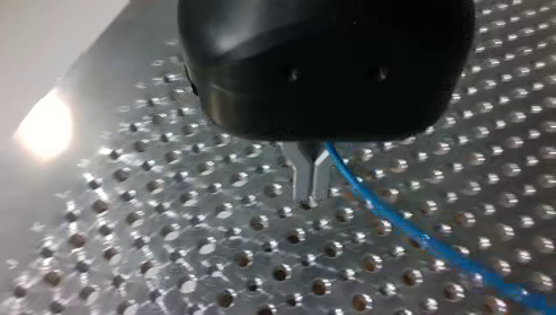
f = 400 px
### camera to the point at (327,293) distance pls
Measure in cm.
That's 19.1 cm.

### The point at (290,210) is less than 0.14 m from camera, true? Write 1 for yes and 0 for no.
0

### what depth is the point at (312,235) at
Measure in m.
The depth is 0.205 m.

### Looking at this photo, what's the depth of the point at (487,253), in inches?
Its depth is about 8.0 in.

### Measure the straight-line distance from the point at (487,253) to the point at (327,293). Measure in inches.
Looks like 3.3 in.

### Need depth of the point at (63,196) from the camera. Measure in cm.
About 21.2 cm.

